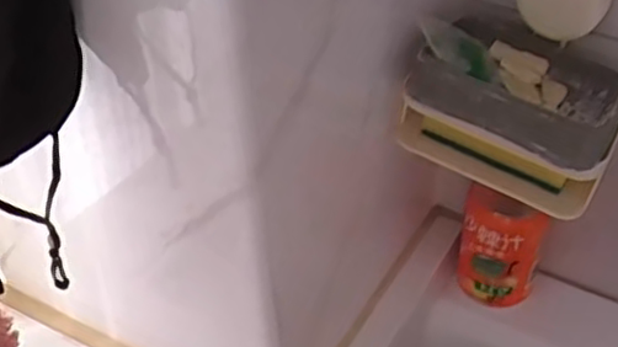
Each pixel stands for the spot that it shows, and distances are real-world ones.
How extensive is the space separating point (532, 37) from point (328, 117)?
142 millimetres

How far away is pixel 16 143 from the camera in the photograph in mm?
377

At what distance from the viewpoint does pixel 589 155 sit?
400 millimetres

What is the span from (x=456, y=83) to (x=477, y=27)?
0.072m

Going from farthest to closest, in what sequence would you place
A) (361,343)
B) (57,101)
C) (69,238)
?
1. (69,238)
2. (361,343)
3. (57,101)

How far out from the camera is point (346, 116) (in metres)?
0.493

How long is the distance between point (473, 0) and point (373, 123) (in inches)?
4.21

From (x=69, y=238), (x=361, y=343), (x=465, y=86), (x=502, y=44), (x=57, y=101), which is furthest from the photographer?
(x=69, y=238)

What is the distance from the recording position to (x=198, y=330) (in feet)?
1.793

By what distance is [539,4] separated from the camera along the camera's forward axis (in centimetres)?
43.9

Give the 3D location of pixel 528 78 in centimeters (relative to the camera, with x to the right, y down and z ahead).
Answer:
(13.7, -5.9, 45.2)

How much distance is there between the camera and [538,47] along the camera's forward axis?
0.458 meters

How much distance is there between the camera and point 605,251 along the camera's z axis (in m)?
0.567

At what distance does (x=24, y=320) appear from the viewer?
572 millimetres

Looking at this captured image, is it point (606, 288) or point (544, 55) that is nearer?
point (544, 55)

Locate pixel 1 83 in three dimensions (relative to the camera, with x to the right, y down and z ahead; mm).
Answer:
(-124, -37, 322)

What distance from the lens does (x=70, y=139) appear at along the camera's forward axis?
0.556m

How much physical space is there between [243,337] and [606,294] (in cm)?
28.8

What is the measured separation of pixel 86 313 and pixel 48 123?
0.761 ft

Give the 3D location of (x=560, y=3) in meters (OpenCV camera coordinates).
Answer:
(0.151, -0.103, 0.433)

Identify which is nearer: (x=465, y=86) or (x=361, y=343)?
(x=465, y=86)

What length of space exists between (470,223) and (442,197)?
0.080 m
